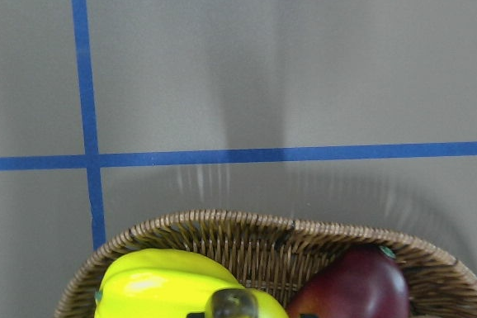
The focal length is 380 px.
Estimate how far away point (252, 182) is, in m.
0.28
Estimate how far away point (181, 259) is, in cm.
24.4
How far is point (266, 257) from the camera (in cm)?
27.3
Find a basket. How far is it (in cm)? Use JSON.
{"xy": [272, 253], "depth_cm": 27.1}
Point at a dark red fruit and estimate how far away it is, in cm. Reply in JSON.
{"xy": [361, 291], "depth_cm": 22.2}
